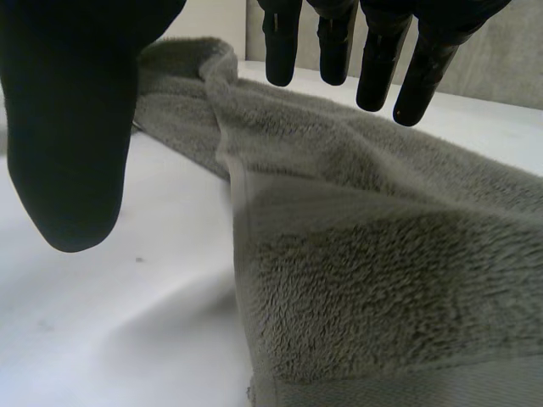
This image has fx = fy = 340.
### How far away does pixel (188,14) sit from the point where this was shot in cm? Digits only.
76.5

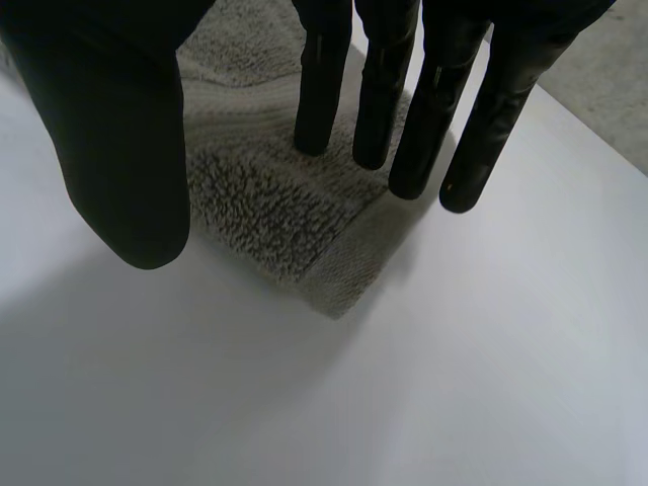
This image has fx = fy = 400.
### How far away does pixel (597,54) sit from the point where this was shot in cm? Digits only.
51.9

